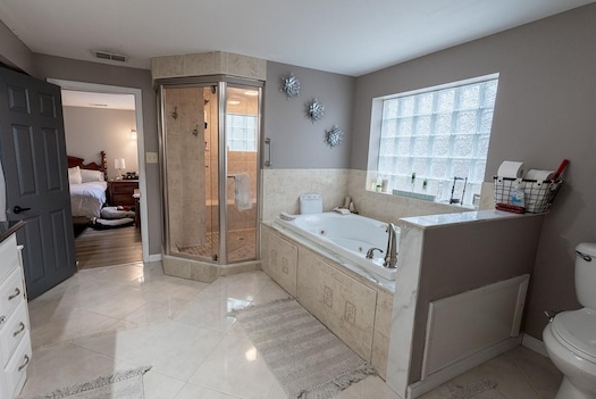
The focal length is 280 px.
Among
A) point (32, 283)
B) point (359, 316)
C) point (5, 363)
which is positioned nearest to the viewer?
point (5, 363)

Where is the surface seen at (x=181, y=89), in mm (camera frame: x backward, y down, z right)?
(-2832, -1130, -1215)

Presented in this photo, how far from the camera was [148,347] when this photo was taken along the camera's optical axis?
1814 millimetres

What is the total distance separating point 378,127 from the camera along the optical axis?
3.40 metres

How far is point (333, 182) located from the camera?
3.56 m

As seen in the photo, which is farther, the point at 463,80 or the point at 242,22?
the point at 463,80

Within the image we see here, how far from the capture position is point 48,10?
1.80 meters

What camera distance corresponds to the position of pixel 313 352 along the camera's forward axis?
188 centimetres

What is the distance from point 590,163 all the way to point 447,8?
128cm

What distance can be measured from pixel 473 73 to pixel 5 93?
371 centimetres

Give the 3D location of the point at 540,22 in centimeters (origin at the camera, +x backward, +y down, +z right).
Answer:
(-202, -117, 159)

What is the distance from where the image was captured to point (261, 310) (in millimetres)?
2325

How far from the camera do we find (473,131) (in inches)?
102

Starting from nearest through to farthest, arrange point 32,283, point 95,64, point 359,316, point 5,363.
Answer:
1. point 5,363
2. point 359,316
3. point 32,283
4. point 95,64

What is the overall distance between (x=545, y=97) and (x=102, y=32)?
3.25 metres

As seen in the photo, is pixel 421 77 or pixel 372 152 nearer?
pixel 421 77

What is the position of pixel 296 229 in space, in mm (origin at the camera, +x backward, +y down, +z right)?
(-2746, 285, -28)

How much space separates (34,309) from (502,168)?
12.5ft

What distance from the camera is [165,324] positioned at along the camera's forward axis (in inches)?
81.6

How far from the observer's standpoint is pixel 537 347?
2.11 meters

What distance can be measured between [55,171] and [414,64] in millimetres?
3638

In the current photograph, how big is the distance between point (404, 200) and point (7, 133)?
11.7ft

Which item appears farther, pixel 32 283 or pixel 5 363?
pixel 32 283
